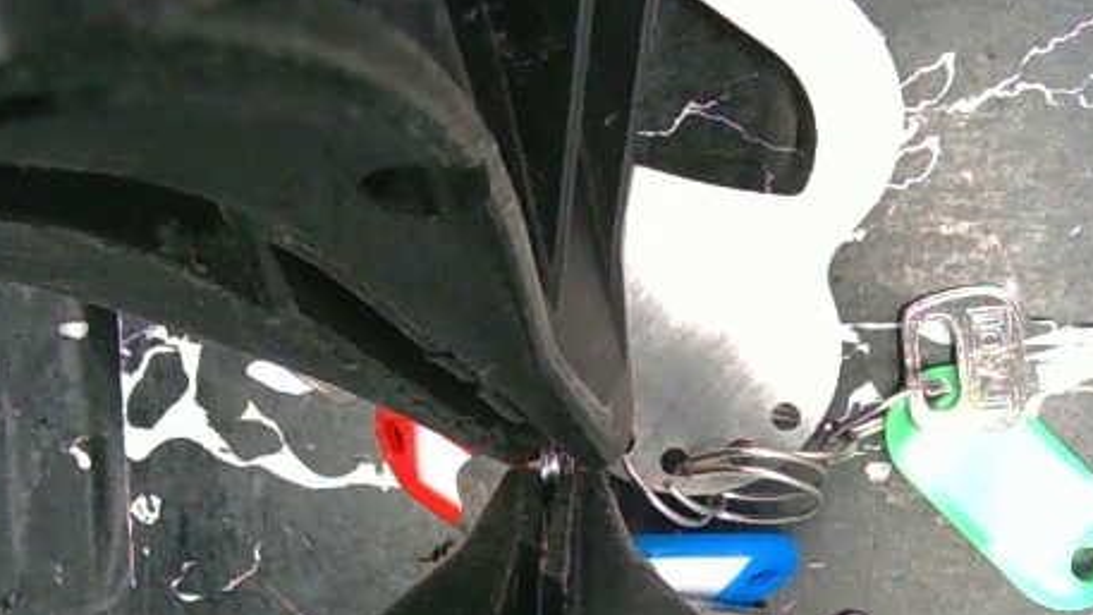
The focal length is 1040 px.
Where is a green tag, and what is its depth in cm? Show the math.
Location: (1003, 479)
Opposite edges: (968, 537), (1061, 444)
Size in pixels = √((1061 − 968)² + (537 − 444)²) = 132 px
True size ≈ 2.2 cm
Distance = focal length × true size / size in pixels = 1040 × 2.2 / 132 = 17.3 cm
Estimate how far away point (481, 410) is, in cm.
12.1
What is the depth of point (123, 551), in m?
0.216
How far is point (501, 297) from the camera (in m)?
0.090
